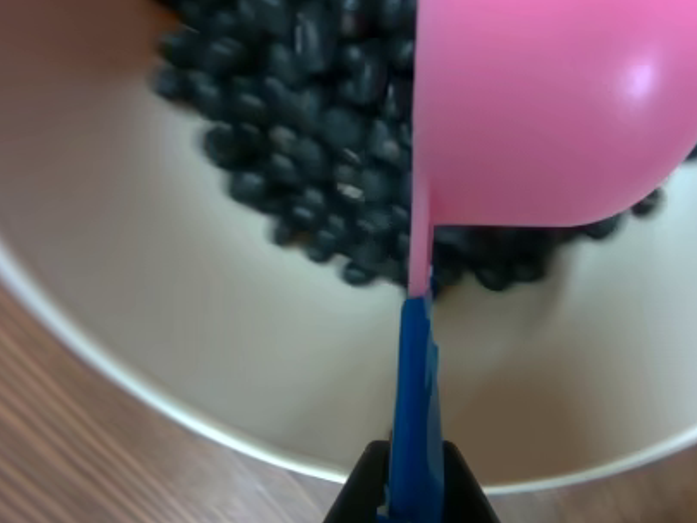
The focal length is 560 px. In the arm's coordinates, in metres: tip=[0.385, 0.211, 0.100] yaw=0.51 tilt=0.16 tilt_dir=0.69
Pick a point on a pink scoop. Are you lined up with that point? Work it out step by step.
Pink scoop: at (582, 49)
Spot straight below the gripper: (394, 379)
Error right in the image ≈ 0.027 m
Error up in the image ≈ 0.066 m
Image right, in the arm's axes = (cos(yaw), sin(yaw)) = (cos(0.51), sin(0.51)) = (0.873, 0.488)
Image up, in the arm's axes = (-sin(yaw), cos(yaw)) = (-0.488, 0.873)
Move = error right × image right + error up × image up = 0.027 × (0.873, 0.488) + 0.066 × (-0.488, 0.873) = (-0.009, 0.071) m
Goal = tip + move = (0.385, 0.211) + (-0.009, 0.071) = (0.376, 0.282) m
Length of the move = √((-0.009)² + 0.071²) = 0.072 m
Lined up (within 0.02 m)? 0.072 ≥ 0.02, so no
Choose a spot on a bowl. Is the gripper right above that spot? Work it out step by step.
Bowl: at (610, 362)
Spot straight below the gripper: (394, 379)
Error right in the image ≈ 0.048 m
Error up in the image ≈ 0.000 m
Image right, in the arm's axes = (cos(yaw), sin(yaw)) = (cos(0.51), sin(0.51)) = (0.873, 0.488)
Image up, in the arm's axes = (-sin(yaw), cos(yaw)) = (-0.488, 0.873)
Move = error right × image right + error up × image up = 0.048 × (0.873, 0.488) + 0.000 × (-0.488, 0.873) = (0.042, 0.023) m
Goal = tip + move = (0.385, 0.211) + (0.042, 0.023) = (0.427, 0.234) m
Length of the move = √(0.042² + 0.023²) = 0.048 m
Lined up (within 0.02 m)? 0.048 ≥ 0.02, so no
